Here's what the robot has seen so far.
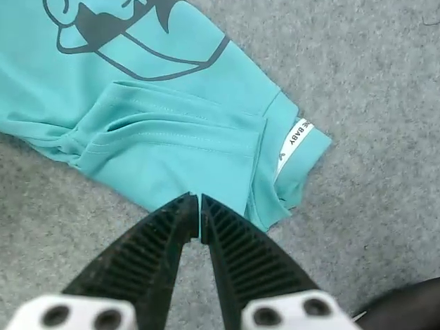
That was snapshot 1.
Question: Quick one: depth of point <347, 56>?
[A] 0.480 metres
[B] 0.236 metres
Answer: [B] 0.236 metres

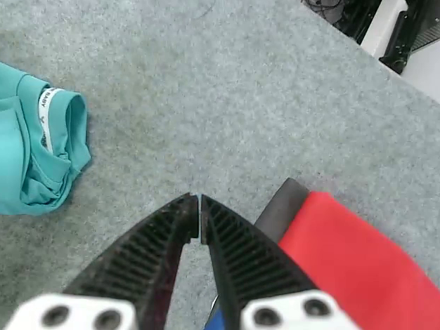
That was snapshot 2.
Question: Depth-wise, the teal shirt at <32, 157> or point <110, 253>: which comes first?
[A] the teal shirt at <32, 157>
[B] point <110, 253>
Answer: [B] point <110, 253>

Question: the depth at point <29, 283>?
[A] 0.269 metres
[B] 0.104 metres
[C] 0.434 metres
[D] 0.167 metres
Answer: [A] 0.269 metres

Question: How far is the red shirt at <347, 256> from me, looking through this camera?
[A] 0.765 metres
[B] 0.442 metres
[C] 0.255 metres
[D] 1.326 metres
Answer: [C] 0.255 metres

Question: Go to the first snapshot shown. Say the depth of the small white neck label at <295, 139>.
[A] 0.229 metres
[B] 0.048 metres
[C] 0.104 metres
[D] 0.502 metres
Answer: [A] 0.229 metres

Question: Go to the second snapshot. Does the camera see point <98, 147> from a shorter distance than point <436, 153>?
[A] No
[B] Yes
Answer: [B] Yes

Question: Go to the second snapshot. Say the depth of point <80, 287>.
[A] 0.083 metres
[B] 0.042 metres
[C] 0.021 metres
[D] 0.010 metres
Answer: [A] 0.083 metres

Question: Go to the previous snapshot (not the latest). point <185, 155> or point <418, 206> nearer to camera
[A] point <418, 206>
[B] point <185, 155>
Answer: [B] point <185, 155>

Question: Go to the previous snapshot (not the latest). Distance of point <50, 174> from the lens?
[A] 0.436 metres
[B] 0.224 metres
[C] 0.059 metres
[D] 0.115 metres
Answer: [B] 0.224 metres

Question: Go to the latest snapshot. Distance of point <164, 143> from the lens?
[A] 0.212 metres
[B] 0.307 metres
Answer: [B] 0.307 metres

